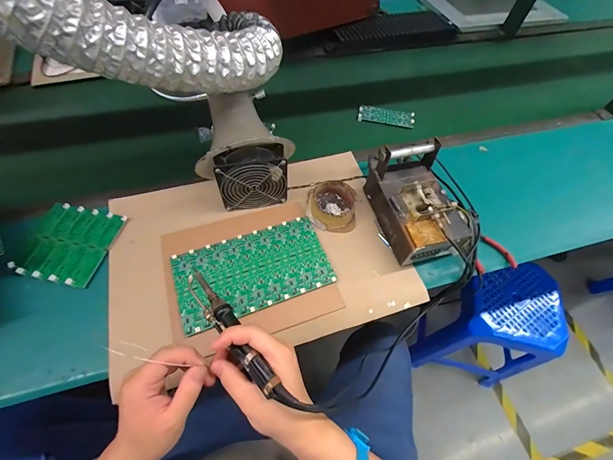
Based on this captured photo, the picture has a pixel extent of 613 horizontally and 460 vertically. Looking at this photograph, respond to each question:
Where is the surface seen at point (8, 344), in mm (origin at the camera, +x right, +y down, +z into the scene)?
(-435, 167, 429)

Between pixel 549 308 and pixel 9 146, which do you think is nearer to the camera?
pixel 9 146

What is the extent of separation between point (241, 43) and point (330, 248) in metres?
0.348

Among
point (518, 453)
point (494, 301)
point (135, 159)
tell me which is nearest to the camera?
point (135, 159)

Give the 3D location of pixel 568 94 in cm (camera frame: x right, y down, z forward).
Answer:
(81.0, -41.9, 91.0)

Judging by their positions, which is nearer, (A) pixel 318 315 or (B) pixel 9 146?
(A) pixel 318 315

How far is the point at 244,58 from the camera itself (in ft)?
1.390

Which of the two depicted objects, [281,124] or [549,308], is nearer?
[281,124]

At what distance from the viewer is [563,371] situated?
124.5 centimetres

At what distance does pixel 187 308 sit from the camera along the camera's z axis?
453mm

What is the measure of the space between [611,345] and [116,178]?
1906 millimetres

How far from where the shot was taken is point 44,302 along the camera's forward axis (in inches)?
17.98

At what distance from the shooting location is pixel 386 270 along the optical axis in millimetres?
521

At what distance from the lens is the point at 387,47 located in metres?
0.883

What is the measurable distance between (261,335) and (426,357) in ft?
3.032

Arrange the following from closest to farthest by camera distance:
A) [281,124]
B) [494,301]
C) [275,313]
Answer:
[275,313] → [281,124] → [494,301]

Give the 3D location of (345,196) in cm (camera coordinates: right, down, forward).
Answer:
(7.8, -6.7, 58.3)

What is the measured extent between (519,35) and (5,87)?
154.0 centimetres

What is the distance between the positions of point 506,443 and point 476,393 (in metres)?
0.168

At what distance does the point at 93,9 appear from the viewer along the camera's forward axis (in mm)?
298

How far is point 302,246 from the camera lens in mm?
524

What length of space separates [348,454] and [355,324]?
184 mm

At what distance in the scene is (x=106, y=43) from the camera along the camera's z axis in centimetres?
31.1
